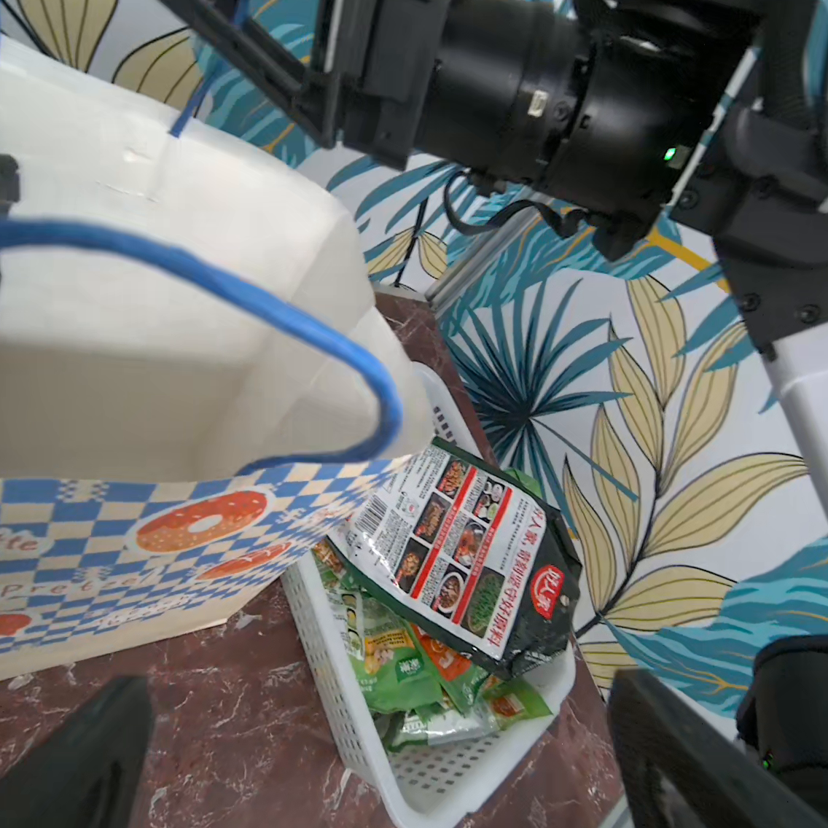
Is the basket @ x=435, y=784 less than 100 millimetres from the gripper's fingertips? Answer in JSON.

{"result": false}

